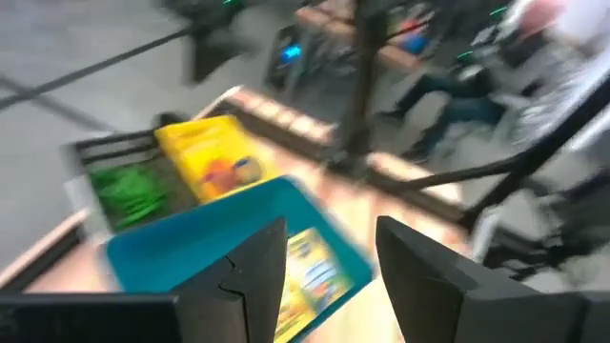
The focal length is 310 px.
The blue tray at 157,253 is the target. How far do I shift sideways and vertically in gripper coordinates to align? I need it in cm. left 18.4 centimeters, down 15.3 centimeters
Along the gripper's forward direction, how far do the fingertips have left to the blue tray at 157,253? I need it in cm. 20.7 centimeters
